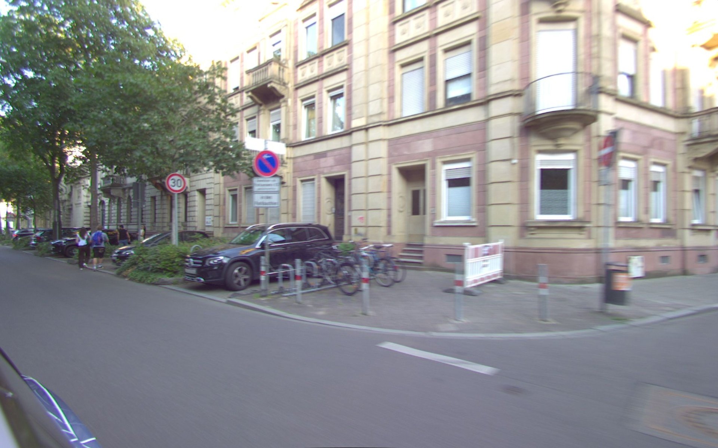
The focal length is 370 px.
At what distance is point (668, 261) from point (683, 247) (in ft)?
3.17

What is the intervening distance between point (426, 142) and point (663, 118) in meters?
7.43

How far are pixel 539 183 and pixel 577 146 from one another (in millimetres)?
1302

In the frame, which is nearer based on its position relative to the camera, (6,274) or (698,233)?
(698,233)

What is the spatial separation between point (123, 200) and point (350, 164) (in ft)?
86.2

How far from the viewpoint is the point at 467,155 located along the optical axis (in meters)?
11.4

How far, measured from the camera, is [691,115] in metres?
12.1

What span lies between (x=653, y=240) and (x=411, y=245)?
733cm

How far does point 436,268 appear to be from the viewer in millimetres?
11757

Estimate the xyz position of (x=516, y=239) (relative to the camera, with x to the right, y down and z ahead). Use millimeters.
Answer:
(4491, 442, 10283)

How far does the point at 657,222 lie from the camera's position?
37.3 ft

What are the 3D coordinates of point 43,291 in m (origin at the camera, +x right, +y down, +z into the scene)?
(-7.84, 1.68, 9.44)

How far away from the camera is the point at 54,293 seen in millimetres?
9070

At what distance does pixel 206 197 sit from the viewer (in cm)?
2194

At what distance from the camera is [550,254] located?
32.2ft

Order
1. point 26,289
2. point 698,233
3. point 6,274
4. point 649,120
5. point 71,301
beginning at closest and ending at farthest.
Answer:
point 71,301 < point 26,289 < point 649,120 < point 698,233 < point 6,274

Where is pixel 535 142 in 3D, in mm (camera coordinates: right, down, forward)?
(4926, -2128, 10094)

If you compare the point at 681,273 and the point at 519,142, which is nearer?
the point at 519,142

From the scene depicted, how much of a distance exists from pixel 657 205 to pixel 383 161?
8972 mm

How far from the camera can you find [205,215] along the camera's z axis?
23.4 meters

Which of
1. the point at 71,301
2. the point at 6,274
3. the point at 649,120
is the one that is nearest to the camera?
the point at 71,301

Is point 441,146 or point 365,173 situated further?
point 365,173

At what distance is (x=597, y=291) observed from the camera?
884cm
